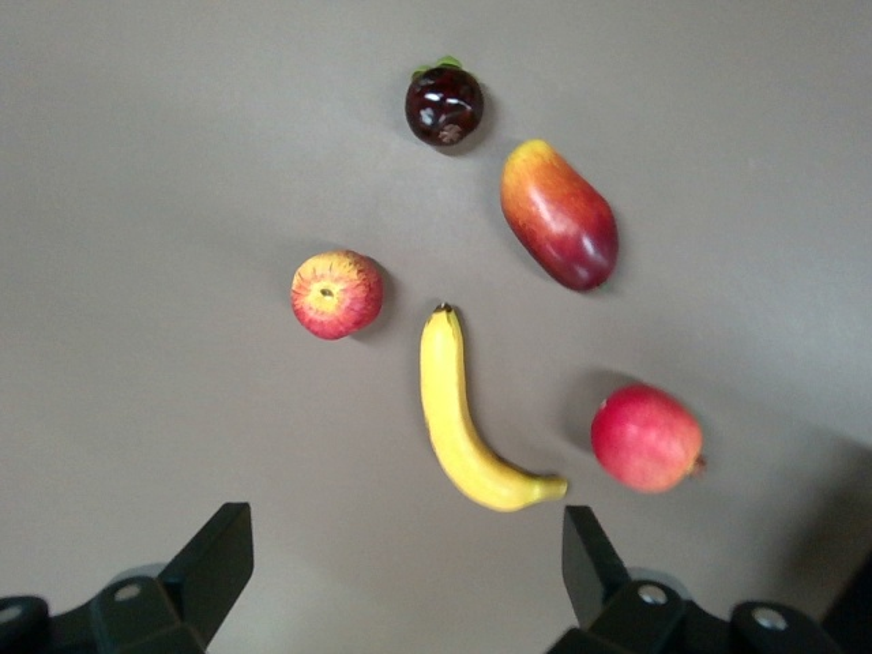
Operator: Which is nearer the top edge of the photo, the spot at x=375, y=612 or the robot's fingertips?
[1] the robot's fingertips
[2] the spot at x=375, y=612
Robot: 1
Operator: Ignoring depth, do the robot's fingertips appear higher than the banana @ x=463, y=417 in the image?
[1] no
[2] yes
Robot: 1
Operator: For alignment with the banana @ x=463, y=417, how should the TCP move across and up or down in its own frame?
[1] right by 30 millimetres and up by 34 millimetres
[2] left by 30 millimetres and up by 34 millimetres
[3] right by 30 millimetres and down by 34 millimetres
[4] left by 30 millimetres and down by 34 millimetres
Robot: 3
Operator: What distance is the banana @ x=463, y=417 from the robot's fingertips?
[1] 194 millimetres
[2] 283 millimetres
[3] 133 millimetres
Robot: 2
